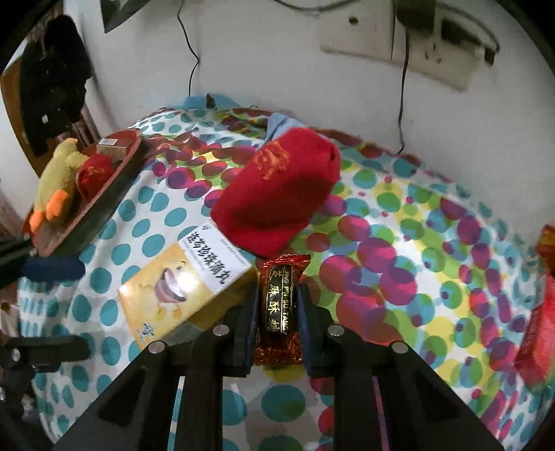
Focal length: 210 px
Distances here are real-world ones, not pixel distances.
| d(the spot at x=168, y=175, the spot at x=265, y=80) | 200 mm |
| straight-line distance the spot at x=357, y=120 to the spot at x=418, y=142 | 82 mm |
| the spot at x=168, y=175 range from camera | 217 mm |
